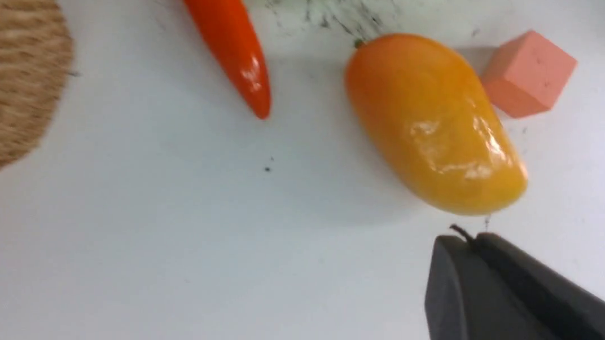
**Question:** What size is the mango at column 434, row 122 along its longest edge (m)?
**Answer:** about 0.10 meters

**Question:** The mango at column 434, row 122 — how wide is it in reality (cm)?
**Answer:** about 6 centimeters

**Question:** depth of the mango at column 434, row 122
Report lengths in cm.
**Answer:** about 25 centimeters

